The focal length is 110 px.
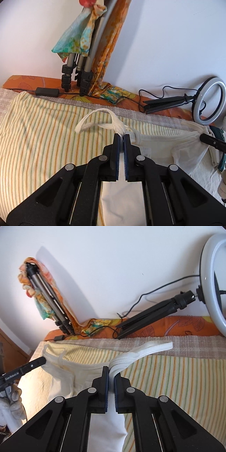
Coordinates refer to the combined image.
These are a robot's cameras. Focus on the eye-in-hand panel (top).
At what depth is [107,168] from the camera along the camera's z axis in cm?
7.1

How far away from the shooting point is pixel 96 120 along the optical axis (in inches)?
9.25

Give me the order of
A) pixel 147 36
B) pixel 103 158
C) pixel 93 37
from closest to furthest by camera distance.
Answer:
1. pixel 103 158
2. pixel 93 37
3. pixel 147 36

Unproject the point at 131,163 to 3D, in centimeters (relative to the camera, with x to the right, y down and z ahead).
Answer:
(1.3, 3.8, 7.3)

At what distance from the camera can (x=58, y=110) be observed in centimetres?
21.6

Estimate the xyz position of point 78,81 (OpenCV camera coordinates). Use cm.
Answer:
(-9.7, -8.5, 27.9)

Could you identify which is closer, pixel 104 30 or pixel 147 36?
pixel 104 30

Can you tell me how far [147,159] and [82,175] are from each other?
0.162ft

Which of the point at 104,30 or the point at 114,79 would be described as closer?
the point at 104,30

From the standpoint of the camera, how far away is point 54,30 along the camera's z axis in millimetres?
181

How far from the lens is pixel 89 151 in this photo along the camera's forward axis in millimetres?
187

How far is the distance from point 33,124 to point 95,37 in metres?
0.214

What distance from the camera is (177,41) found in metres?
0.208

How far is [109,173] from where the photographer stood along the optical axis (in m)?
0.065

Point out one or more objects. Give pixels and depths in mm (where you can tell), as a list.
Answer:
- patterned cloth [78,38]: 160 mm
- striped sheet [33,139]: 160 mm
- ring light [209,104]
- folded tripod [78,73]: 255 mm

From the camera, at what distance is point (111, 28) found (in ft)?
0.553

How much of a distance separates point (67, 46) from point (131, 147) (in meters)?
0.206

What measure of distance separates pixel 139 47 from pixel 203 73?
27.6 centimetres
